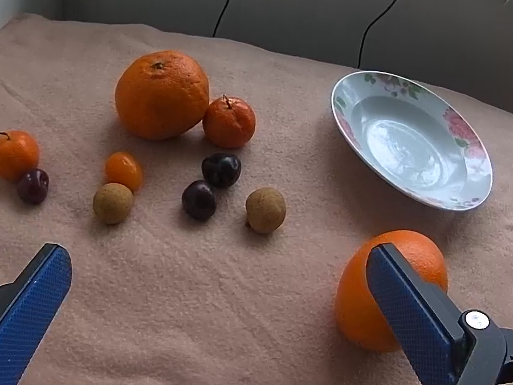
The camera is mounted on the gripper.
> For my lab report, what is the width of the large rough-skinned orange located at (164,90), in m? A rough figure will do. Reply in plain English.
The width of the large rough-skinned orange located at (164,90) is 0.07 m.
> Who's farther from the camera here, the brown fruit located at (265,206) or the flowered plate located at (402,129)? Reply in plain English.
In terms of distance to the camera, between the brown fruit located at (265,206) and the flowered plate located at (402,129) the larger belongs to the flowered plate.
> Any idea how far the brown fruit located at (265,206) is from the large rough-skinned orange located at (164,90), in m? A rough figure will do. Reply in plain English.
In the real scene, the brown fruit located at (265,206) and the large rough-skinned orange located at (164,90) are separated by 0.10 m, point to point.
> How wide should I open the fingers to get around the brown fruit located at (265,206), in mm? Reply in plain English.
The estimated width of the brown fruit located at (265,206) is 25 mm.
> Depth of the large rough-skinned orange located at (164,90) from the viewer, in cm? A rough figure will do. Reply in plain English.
Along the camera's viewing axis, the large rough-skinned orange located at (164,90) is 24 cm out.
